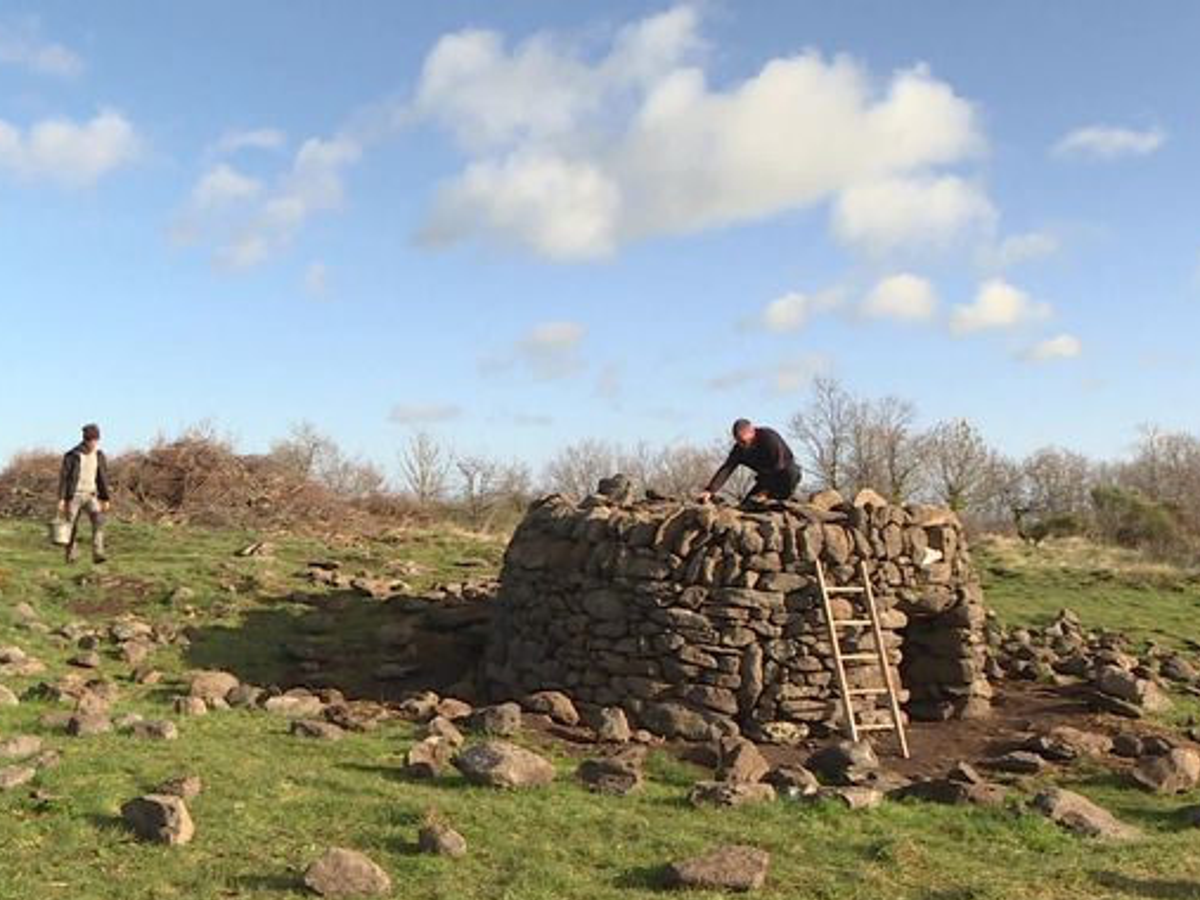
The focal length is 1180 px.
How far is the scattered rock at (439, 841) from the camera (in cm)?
652.0
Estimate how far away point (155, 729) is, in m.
9.01
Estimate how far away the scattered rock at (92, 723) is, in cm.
906.2
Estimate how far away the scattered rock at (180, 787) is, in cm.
735.9
